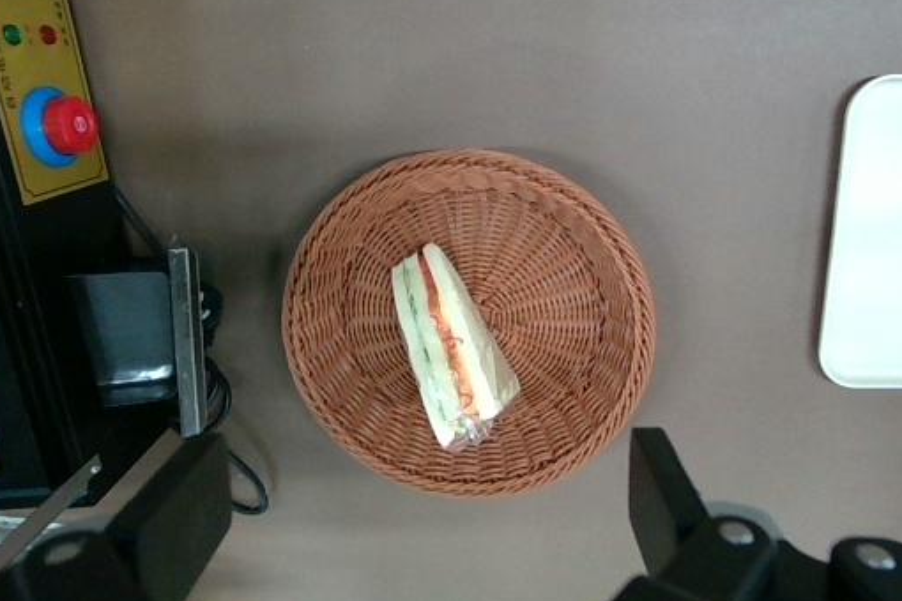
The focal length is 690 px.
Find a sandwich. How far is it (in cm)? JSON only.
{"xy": [450, 342], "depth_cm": 50.5}
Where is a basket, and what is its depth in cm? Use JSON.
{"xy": [561, 292], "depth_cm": 57.2}
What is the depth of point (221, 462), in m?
0.143
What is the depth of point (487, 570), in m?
0.658
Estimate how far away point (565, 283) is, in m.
0.570
